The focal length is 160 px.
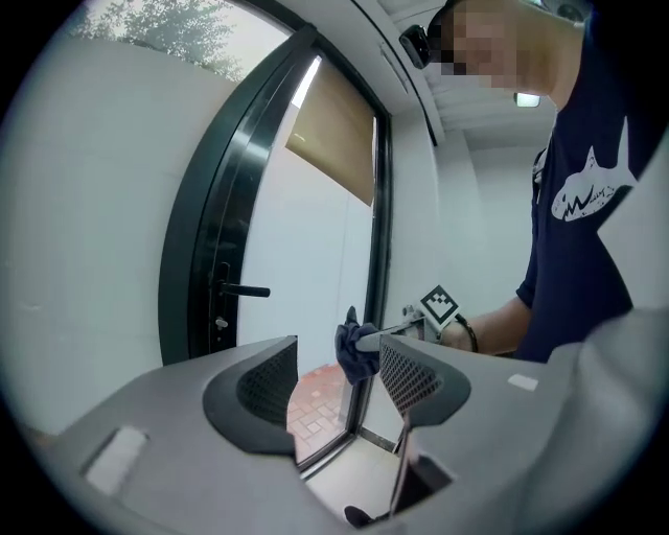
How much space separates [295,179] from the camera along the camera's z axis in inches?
20.16

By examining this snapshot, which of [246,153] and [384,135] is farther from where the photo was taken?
[384,135]

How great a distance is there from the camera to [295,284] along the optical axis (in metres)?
0.534

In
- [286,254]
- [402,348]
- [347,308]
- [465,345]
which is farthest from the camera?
[347,308]

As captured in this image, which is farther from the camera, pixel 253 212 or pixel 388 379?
pixel 253 212

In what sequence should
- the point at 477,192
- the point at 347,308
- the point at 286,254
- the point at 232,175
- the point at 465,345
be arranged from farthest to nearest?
the point at 477,192 → the point at 347,308 → the point at 286,254 → the point at 232,175 → the point at 465,345

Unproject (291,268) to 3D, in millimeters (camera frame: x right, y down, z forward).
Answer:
(-155, 9, 521)

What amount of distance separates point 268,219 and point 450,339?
1.740 feet

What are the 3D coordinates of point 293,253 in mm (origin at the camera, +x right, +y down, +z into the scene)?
(-149, -41, 525)

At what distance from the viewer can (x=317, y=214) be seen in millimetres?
601

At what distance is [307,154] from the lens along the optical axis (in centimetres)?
53.1

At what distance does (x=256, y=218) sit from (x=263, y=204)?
0.052 m

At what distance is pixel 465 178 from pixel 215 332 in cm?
178.9

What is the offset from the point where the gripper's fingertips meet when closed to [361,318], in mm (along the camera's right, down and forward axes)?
(132, 253, 769)

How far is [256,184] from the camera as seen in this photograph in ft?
1.289

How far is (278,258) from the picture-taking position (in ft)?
1.581

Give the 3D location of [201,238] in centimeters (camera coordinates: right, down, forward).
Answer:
(-28.9, -5.7, 27.4)

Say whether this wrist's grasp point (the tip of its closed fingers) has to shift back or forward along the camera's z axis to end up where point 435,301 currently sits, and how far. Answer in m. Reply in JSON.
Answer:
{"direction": "forward", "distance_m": 0.129}

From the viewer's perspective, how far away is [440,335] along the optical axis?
0.715ft

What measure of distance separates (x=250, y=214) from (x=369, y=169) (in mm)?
786

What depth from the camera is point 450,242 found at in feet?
3.378

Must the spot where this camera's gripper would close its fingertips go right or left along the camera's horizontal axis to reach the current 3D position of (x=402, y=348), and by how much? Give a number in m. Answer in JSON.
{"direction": "right", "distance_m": 0.026}

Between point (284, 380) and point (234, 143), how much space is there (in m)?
0.494

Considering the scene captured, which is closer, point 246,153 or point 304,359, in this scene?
point 246,153

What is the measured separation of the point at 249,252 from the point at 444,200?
1401mm

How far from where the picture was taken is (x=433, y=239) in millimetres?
848

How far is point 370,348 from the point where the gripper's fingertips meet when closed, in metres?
0.168
